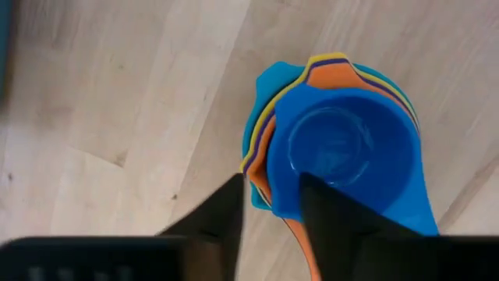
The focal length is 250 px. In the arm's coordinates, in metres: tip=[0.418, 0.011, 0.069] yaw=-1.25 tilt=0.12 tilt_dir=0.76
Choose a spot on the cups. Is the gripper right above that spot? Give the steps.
Cups: at (272, 168)
Going straight down, the gripper lands at: (274, 186)
Offset right in the image ≈ -0.001 m
Offset up in the image ≈ 0.009 m
Image right, in the arm's axes = (cos(yaw), sin(yaw)) = (cos(-1.25), sin(-1.25)) = (0.315, -0.949)
Image up, in the arm's axes = (-sin(yaw), cos(yaw)) = (0.949, 0.315)
Move = offset right · image right + offset up · image up = -0.001 · (0.315, -0.949) + 0.009 · (0.949, 0.315) = (0.008, 0.004) m
New position = tip + move = (0.418, 0.011) + (0.008, 0.004) = (0.426, 0.015) m
Length of the move = √(0.008² + 0.004²) = 0.009 m
Lined up (within 0.02 m)? 0.009 < 0.02, so yes
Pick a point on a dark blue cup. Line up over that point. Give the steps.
Dark blue cup: at (342, 148)
Going straight down, the gripper lands at: (274, 186)
Offset right in the image ≈ 0.034 m
Offset up in the image ≈ 0.012 m
Image right, in the arm's axes = (cos(yaw), sin(yaw)) = (cos(-1.25), sin(-1.25)) = (0.315, -0.949)
Image up, in the arm's axes = (-sin(yaw), cos(yaw)) = (0.949, 0.315)
Move = offset right · image right + offset up · image up = 0.034 · (0.315, -0.949) + 0.012 · (0.949, 0.315) = (0.022, -0.028) m
New position = tip + move = (0.418, 0.011) + (0.022, -0.028) = (0.440, -0.017) m
Length of the move = √(0.022² + (-0.028)²) = 0.036 m
Already lined up (within 0.02 m)? 0.036 ≥ 0.02, so no
